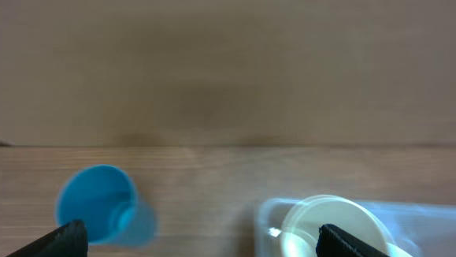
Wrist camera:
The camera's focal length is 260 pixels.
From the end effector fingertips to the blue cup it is 0.307 m.
